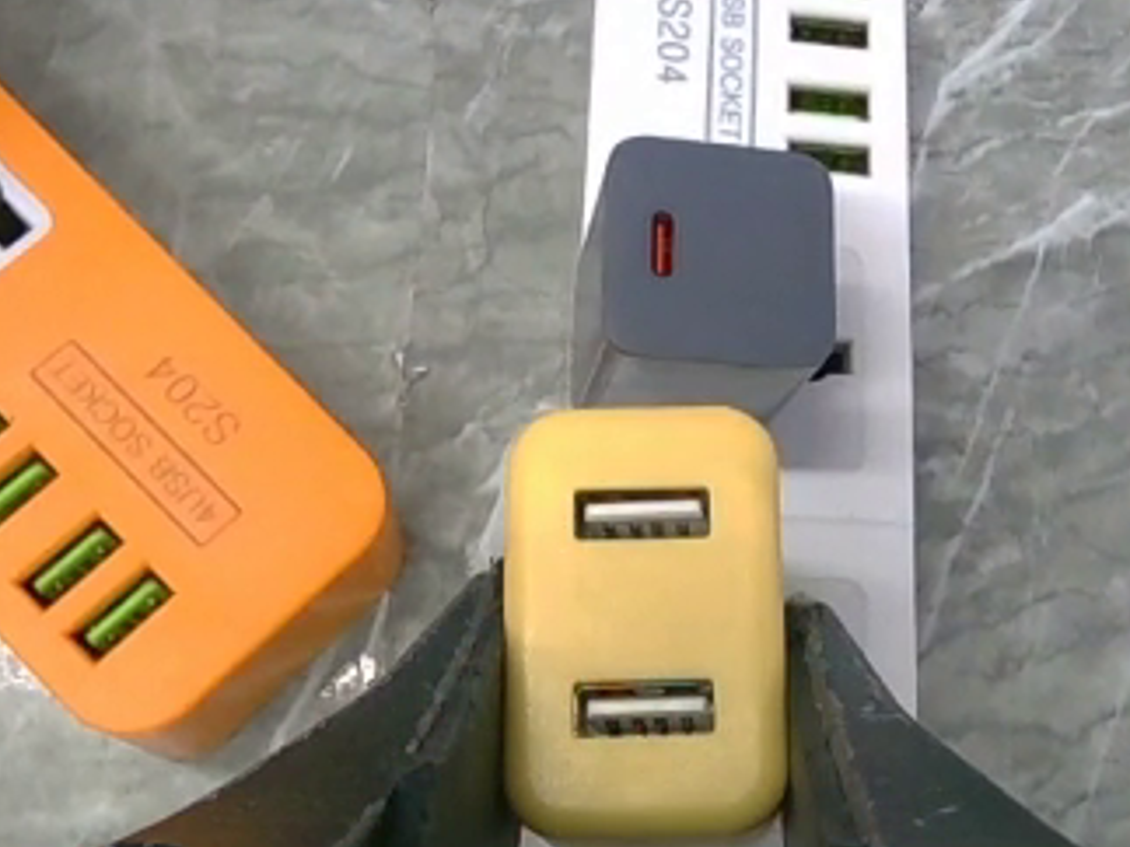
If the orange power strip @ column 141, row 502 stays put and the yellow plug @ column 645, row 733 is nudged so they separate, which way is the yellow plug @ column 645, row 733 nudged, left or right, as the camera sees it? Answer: Right.
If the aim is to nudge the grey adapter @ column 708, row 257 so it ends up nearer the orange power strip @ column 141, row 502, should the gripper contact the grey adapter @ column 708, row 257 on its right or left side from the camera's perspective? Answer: Right.
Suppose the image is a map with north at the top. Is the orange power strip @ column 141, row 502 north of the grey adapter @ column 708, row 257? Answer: No.
